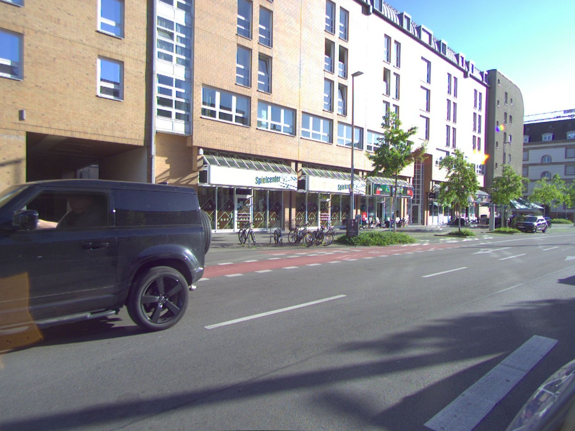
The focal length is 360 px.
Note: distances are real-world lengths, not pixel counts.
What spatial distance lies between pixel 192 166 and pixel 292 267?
1137cm

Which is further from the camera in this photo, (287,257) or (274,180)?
(274,180)

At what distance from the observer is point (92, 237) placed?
157 inches

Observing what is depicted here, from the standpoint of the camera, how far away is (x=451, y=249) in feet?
52.3

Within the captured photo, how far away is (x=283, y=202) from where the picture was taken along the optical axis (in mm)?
24325

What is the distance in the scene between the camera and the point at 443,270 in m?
9.76

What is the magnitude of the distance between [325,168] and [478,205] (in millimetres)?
29593

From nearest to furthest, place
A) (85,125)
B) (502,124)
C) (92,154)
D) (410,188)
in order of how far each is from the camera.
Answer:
1. (85,125)
2. (92,154)
3. (410,188)
4. (502,124)

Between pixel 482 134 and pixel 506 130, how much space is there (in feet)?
25.4

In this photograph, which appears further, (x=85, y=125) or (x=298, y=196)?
(x=298, y=196)

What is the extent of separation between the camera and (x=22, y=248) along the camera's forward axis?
11.5ft

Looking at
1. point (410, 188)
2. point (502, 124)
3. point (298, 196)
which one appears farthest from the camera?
point (502, 124)

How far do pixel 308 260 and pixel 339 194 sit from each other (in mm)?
17903

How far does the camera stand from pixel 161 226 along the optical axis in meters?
4.67

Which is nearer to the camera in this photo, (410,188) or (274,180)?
(274,180)

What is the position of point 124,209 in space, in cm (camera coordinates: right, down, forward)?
(-212, -8, 450)

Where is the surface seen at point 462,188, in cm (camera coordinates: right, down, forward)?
(1305, -195, 2771)

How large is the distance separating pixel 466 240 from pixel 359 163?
10070mm

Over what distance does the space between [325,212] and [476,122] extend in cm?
2970

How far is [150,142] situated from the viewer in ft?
55.4

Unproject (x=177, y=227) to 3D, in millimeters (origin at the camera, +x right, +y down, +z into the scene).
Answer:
(-1523, 167, 4854)

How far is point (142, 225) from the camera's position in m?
4.52

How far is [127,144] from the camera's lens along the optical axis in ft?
56.5
